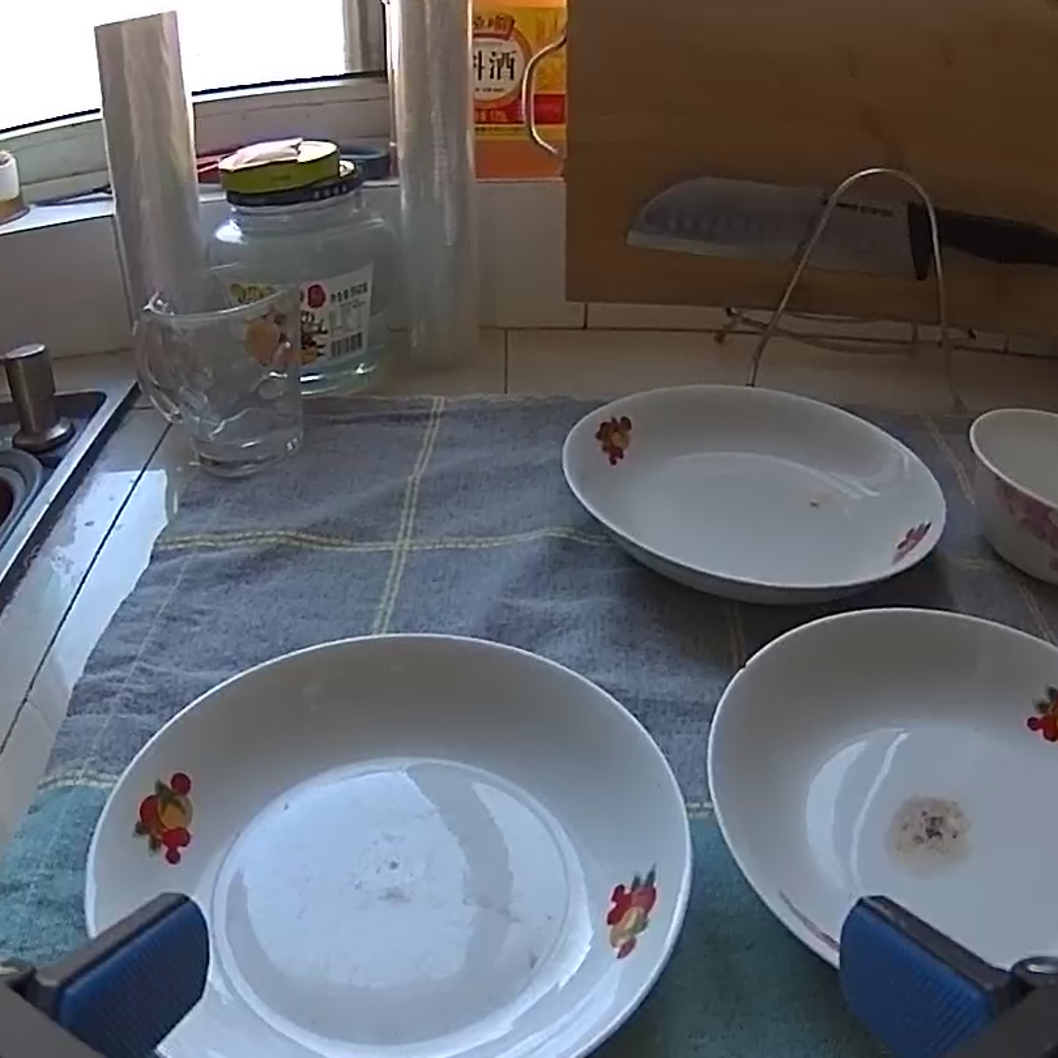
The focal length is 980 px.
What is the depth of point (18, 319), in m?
0.627
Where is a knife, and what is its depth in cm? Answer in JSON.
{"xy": [700, 217], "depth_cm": 52.5}
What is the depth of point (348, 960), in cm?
27.9
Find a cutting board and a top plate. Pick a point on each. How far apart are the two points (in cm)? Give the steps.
Cutting board: pixel (721, 52), depth ~ 49.5 cm
Top plate: pixel (750, 494), depth ~ 47.9 cm
Difference across the image ~ 28.5 cm
Depth difference = 49.5 - 47.9 = 1.6 cm
Straight-line distance = sqrt(difference across the image**2 + depth difference**2) = sqrt(28.5**2 + 1.6**2) = 28.5 cm
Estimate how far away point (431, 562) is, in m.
0.437
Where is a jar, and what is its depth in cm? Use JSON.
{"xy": [293, 229], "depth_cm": 50.9}
